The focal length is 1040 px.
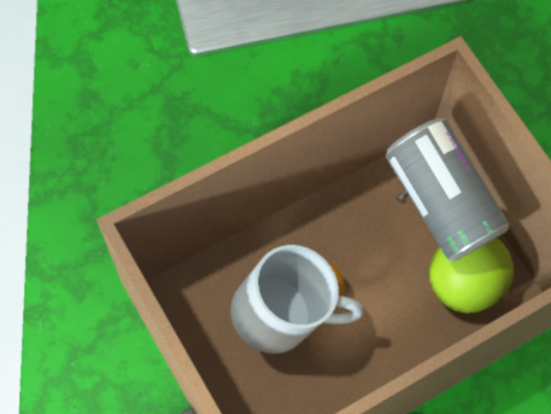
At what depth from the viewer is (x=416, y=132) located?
0.945 metres

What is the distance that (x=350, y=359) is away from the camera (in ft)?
3.385

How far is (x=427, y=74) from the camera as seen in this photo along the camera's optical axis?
99.2 cm

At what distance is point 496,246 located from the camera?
998 millimetres

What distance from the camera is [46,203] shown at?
1099mm

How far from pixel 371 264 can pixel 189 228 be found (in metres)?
0.197

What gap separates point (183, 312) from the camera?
1.050 metres

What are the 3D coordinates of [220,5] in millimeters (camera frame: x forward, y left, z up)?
(1182, 61, 225)

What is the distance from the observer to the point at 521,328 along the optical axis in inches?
36.63

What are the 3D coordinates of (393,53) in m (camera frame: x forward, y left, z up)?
(1.174, -0.133, 0.172)

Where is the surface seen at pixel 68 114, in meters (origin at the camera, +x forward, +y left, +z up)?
(1.140, 0.222, 0.099)

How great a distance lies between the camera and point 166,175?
111.2 cm

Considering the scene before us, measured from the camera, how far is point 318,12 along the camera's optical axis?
3.871ft
